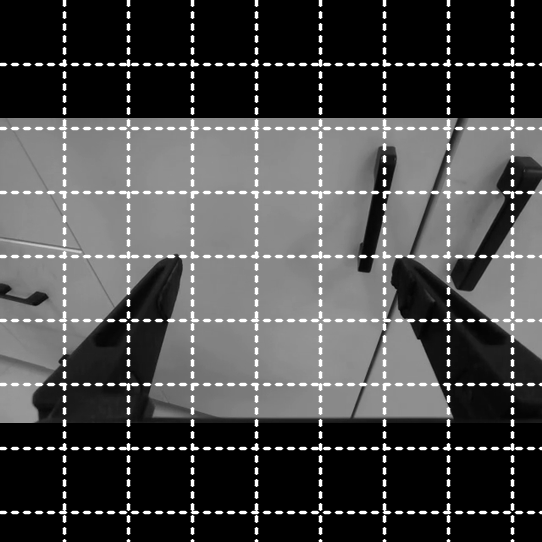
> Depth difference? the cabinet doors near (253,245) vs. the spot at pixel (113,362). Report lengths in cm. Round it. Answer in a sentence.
It's 23 cm farther away.
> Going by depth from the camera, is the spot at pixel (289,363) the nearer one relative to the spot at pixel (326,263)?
No.
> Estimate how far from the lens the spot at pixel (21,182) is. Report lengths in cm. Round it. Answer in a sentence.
I'd estimate 32 cm.
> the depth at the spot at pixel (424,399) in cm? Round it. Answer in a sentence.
It's about 36 cm away.
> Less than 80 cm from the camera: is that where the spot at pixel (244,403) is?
Yes.
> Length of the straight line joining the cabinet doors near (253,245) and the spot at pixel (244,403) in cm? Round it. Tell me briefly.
Around 36 cm.
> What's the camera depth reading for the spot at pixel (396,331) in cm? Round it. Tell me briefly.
Somewhere near 31 cm.
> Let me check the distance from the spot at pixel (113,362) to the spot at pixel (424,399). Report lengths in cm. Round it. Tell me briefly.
Looks like 41 cm.
